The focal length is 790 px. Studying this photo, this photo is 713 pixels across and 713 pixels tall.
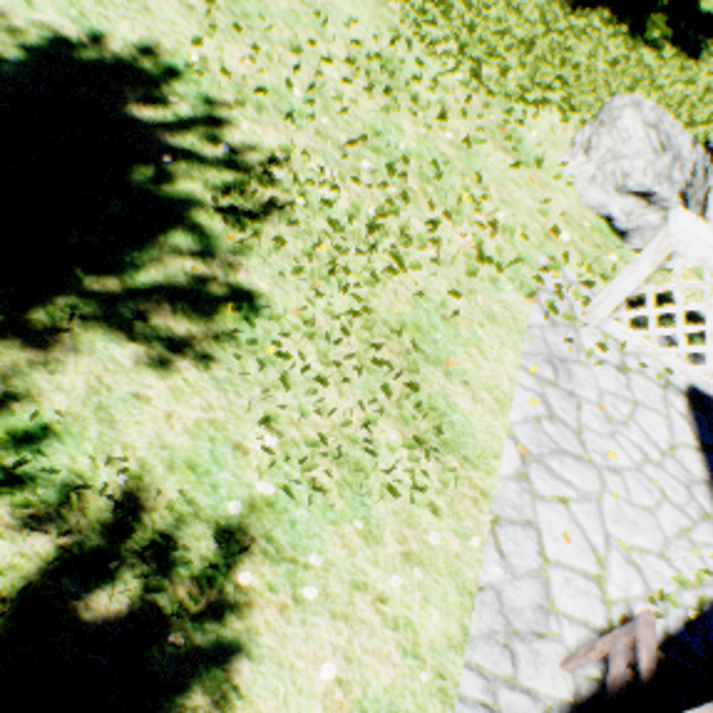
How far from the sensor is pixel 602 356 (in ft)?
21.5

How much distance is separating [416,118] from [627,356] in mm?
2904

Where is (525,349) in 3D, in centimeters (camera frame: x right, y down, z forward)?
(129, -3, 615)

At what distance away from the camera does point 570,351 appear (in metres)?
6.40

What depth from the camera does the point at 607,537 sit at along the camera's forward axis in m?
5.26

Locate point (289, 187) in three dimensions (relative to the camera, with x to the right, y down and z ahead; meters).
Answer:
(-0.50, -1.21, 5.99)

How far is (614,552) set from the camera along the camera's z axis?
17.1 ft

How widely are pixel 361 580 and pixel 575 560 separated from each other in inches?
62.6

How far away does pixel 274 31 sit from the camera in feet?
24.3

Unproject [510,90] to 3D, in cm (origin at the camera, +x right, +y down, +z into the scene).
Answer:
(158, -271, 864)

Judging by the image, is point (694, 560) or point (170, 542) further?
point (694, 560)

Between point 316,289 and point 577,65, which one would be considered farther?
point 577,65

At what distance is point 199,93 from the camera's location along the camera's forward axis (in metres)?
6.31

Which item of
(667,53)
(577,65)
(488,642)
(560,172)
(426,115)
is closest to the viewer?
(488,642)

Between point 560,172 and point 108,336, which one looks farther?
point 560,172

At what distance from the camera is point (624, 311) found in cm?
668

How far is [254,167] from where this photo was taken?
6037mm

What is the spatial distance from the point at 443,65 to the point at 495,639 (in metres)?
6.10

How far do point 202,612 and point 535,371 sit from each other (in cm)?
335

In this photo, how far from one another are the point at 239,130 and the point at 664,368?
13.1 feet

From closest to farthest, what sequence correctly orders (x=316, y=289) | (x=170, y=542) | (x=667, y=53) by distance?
(x=170, y=542), (x=316, y=289), (x=667, y=53)

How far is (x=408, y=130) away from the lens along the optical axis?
7.40 m

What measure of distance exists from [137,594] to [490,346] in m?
3.34
